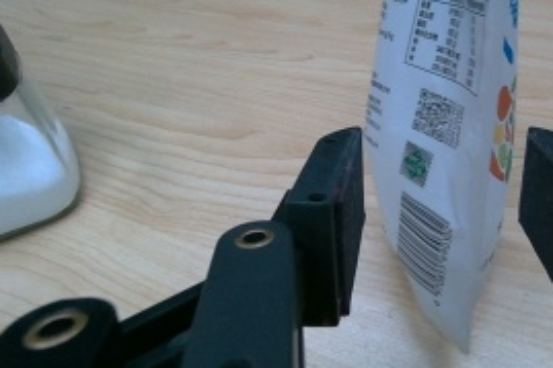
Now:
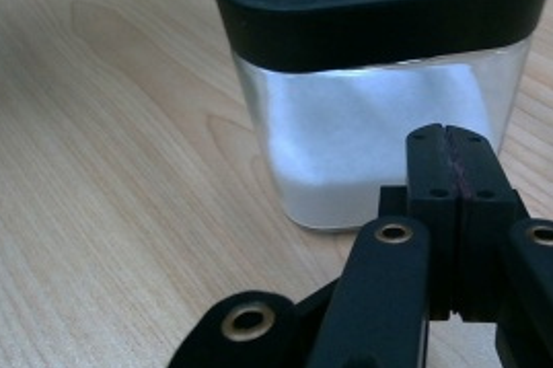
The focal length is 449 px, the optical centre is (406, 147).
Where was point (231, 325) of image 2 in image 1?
on the gripper
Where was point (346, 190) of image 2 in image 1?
out of view
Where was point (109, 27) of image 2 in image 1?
out of view
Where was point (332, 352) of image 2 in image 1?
on the gripper
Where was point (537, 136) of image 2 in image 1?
[135, 160]
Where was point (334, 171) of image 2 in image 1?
out of view
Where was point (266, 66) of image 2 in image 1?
out of view
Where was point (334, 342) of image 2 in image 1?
on the gripper
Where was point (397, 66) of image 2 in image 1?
out of view
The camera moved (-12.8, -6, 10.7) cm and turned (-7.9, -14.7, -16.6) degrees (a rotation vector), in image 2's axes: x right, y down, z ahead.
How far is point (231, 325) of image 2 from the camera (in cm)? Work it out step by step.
Same point in image 1: it moves with the camera, so can't triangulate
Depth by eye ~ 5.7 cm
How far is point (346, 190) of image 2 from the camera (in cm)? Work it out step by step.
Same point in image 1: out of view, so can't triangulate
Depth by eye ~ 12.4 cm
